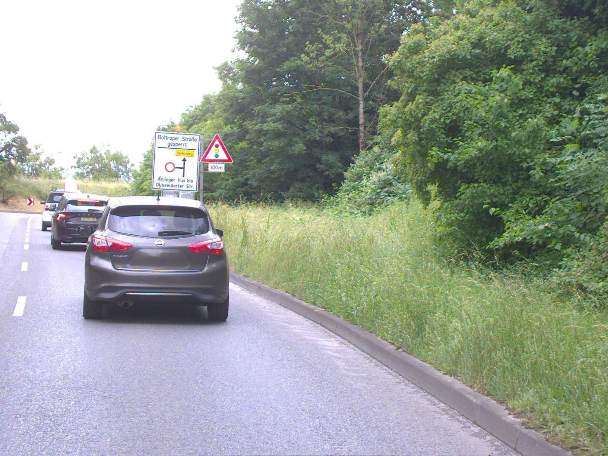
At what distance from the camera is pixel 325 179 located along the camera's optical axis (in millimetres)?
53828

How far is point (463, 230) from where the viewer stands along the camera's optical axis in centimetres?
1867

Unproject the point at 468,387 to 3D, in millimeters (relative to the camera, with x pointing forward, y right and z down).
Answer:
(9985, 1263, 1217)

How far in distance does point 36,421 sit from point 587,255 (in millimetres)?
8156

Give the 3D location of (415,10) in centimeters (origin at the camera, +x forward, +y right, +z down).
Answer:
(5687, 489, -944)

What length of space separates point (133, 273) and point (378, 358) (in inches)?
146

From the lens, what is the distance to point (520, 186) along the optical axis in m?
17.3

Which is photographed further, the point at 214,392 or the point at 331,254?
the point at 331,254

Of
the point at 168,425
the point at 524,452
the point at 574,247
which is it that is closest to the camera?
the point at 524,452

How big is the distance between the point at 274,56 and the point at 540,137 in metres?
40.1

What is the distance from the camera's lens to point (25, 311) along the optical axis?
55.2ft

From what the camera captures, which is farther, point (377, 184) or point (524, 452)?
point (377, 184)

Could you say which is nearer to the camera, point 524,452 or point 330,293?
point 524,452

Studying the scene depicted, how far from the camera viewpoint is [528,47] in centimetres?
1767

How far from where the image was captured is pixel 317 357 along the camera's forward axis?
42.3 feet

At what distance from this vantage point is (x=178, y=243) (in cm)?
1521

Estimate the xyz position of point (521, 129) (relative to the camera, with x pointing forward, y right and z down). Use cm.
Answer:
(1683, 281, -126)

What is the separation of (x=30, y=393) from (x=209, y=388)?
57.4 inches

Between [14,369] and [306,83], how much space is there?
42137 millimetres

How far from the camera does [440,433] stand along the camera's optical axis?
8.82 metres

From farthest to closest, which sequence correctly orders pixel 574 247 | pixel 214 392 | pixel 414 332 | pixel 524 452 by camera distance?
pixel 574 247 > pixel 414 332 > pixel 214 392 > pixel 524 452

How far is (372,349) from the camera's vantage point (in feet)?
43.5

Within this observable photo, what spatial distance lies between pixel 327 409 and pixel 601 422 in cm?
258
